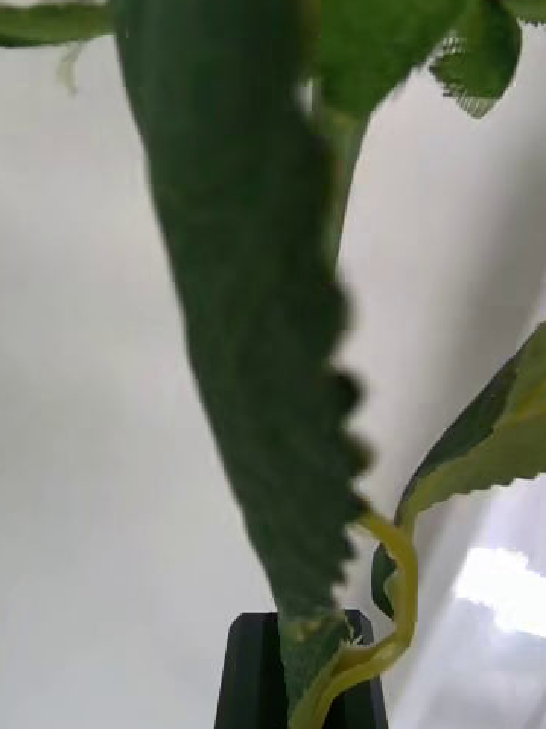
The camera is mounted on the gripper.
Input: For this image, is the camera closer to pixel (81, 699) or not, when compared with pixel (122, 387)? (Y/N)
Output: N
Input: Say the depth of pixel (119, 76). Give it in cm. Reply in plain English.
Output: From the look of it, pixel (119, 76) is 21.3 cm from the camera.
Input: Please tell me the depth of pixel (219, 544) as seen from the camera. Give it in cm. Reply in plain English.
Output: The range from the camera to pixel (219, 544) is 27.9 cm.
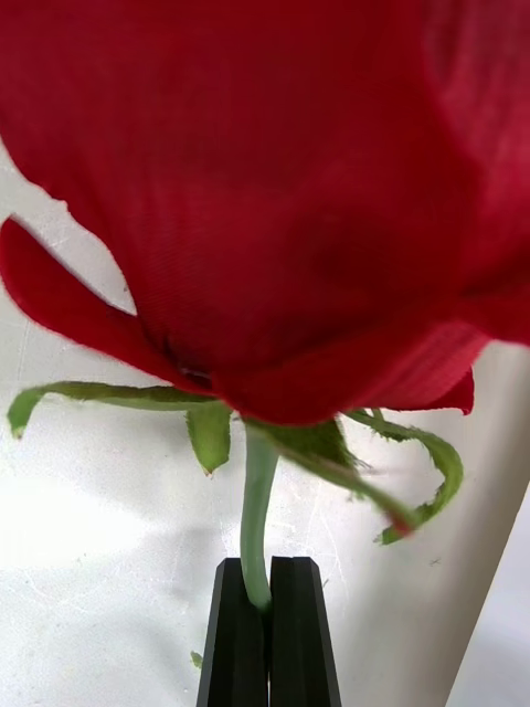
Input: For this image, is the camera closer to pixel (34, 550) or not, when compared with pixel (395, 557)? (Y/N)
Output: Y
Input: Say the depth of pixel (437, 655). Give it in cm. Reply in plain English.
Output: From the look of it, pixel (437, 655) is 14.1 cm from the camera.
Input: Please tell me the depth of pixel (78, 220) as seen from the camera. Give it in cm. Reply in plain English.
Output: The range from the camera to pixel (78, 220) is 8.3 cm.
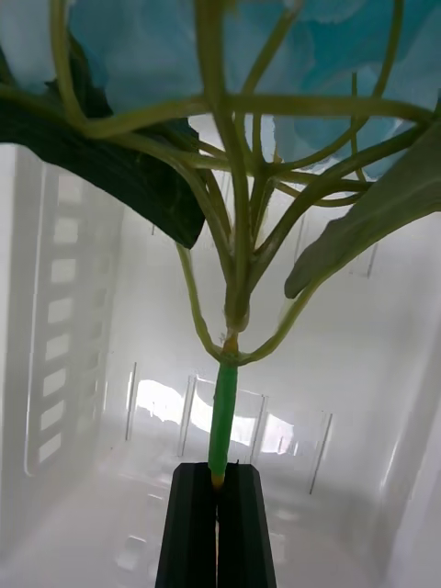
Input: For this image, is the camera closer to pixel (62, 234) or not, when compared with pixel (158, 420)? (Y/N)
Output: Y
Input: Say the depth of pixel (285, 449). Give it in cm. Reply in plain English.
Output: From the look of it, pixel (285, 449) is 28.3 cm from the camera.
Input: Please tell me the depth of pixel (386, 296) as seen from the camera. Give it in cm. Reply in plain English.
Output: The range from the camera to pixel (386, 296) is 24.9 cm.
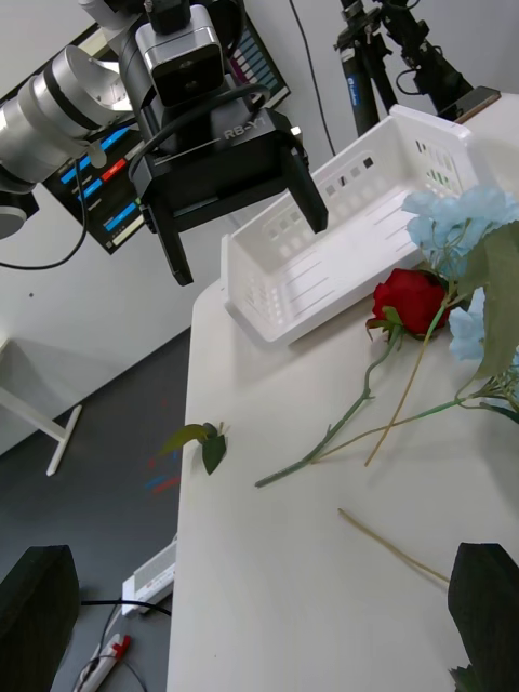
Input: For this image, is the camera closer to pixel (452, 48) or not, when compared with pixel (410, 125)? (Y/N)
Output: N
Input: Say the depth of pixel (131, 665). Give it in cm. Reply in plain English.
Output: From the look of it, pixel (131, 665) is 133.6 cm from the camera.
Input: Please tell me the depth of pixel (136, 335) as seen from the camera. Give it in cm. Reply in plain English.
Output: The range from the camera to pixel (136, 335) is 294.4 cm.
